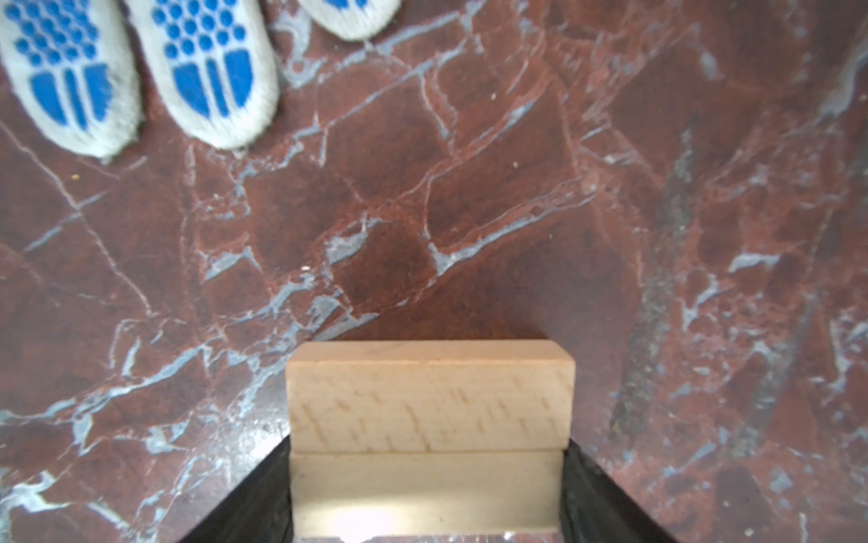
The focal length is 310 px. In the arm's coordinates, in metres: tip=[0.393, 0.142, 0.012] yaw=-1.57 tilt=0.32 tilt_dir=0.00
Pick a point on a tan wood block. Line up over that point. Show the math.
Tan wood block: pixel (425, 489)
Spot straight below the gripper: (419, 449)
Gap right in the picture: about 0.002 m
Gap up in the picture: about -0.001 m
Picture right, in the arm's axes = (cos(yaw), sin(yaw)) = (cos(-1.57), sin(-1.57)) = (0.001, -1.000)
Picture up, in the arm's axes = (-sin(yaw), cos(yaw)) = (1.000, 0.001)
Move = gap right * picture right + gap up * picture up = 0.002 * (0.001, -1.000) + (-0.001) * (1.000, 0.001) = (-0.001, -0.002) m
New position = tip + move = (0.393, 0.142) + (-0.001, -0.002) = (0.392, 0.140) m
Distance to move = sqrt((-0.001)^2 + (-0.002)^2) = 0.002 m
Lined up to begin with (within 0.02 m)? 0.002 < 0.02, so yes
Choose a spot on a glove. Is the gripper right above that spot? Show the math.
Glove: pixel (206, 70)
Spot straight below the gripper: (419, 449)
Gap right in the picture: about -0.051 m
Gap up in the picture: about 0.099 m
Picture right, in the arm's axes = (cos(yaw), sin(yaw)) = (cos(-1.57), sin(-1.57)) = (0.001, -1.000)
Picture up, in the arm's axes = (-sin(yaw), cos(yaw)) = (1.000, 0.001)
Move = gap right * picture right + gap up * picture up = -0.051 * (0.001, -1.000) + 0.099 * (1.000, 0.001) = (0.099, 0.051) m
New position = tip + move = (0.393, 0.142) + (0.099, 0.051) = (0.492, 0.193) m
Distance to move = sqrt(0.099^2 + 0.051^2) = 0.111 m
Lined up (within 0.02 m)? 0.111 >= 0.02, so no
